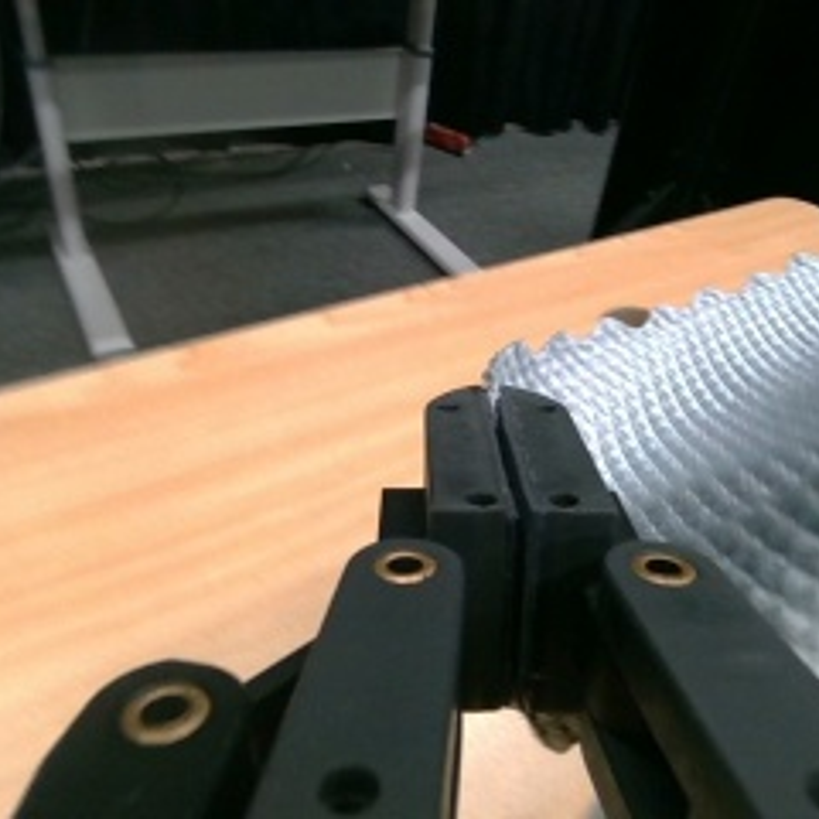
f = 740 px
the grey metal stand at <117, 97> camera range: 133.6 cm.
